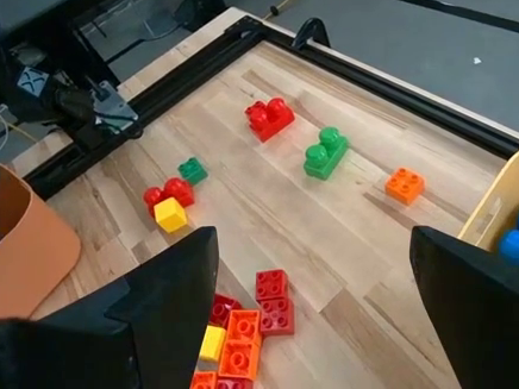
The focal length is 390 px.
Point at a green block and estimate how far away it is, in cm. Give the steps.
Position in the image: (326, 152)
Edges: (309, 175), (338, 132)
Size in the image = √((338 - 309)² + (175 - 132)²) = 52 px
True size ≈ 6.8 cm
Depth = focal length · true size / size in the image = 390 · 6.8 / 52 = 51.0 cm
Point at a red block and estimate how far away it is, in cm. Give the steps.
Position in the image: (270, 115)
Edges: (251, 128), (284, 104)
Size in the image = √((284 - 251)² + (128 - 104)²) = 41 px
True size ≈ 6.0 cm
Depth = focal length · true size / size in the image = 390 · 6.0 / 41 = 57.1 cm
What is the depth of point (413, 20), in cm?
215.5
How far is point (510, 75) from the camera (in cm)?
170.7
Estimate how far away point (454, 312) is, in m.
0.08
